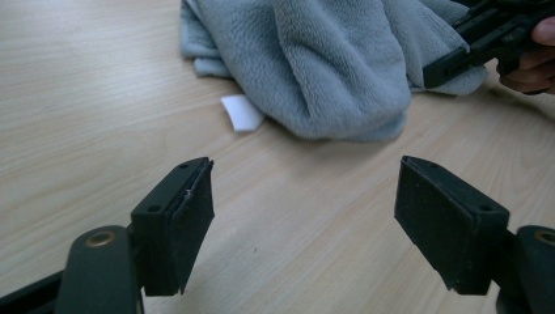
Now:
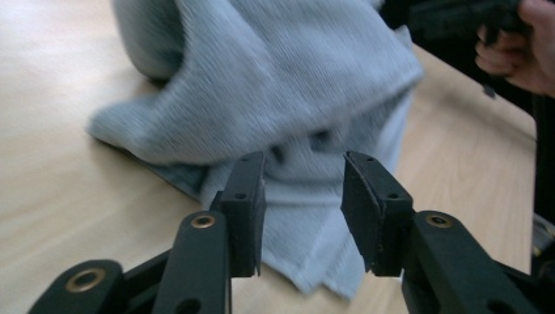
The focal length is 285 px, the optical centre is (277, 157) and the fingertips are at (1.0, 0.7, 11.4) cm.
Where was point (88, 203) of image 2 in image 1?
[128, 180]
